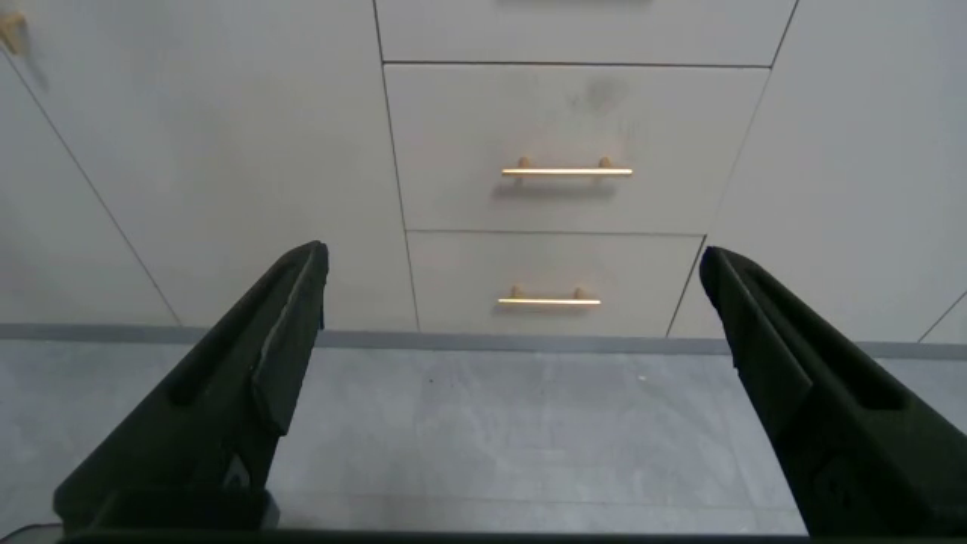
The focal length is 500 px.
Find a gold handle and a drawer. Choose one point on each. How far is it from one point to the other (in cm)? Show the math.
Gold handle: at (515, 299), depth ≈ 68.6 cm
Drawer: at (626, 269), depth ≈ 67.9 cm
Difference across the image ≈ 15.6 cm
Depth difference = 68.6 − 67.9 = 0.7 cm
Distance = √(difference across the image² + depth difference²) = √(15.6² + 0.7²) = 15.6 cm
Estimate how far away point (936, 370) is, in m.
0.848
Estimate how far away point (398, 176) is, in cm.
58.9
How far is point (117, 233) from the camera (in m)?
0.665
